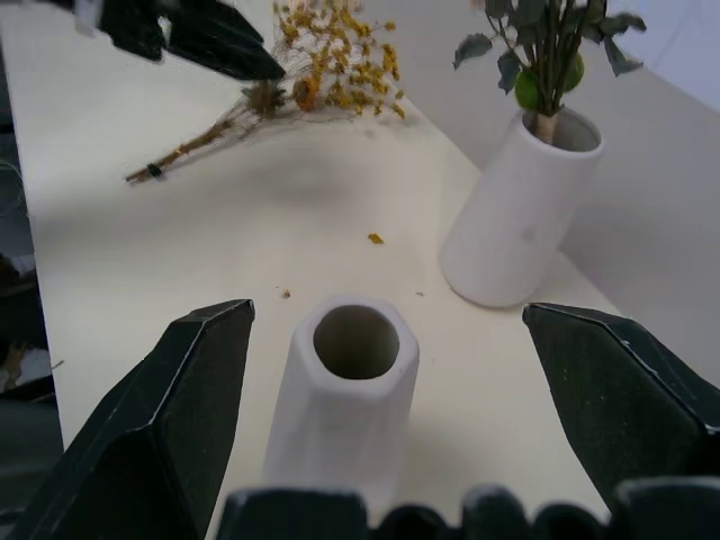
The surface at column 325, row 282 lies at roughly 13.8 inches from the camera.
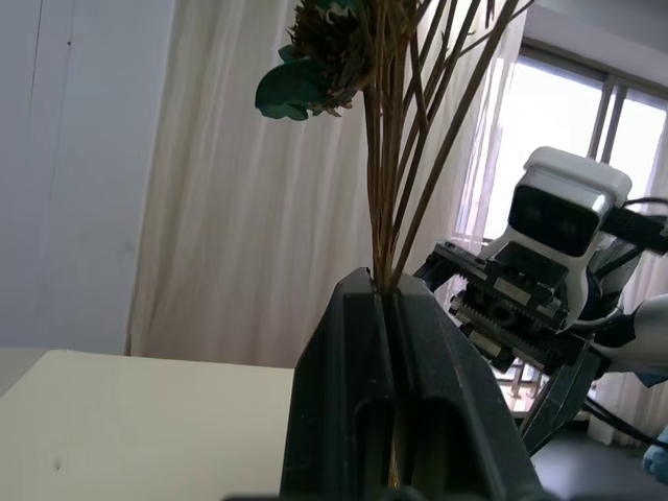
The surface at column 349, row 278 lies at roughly 3.4 inches from the camera.
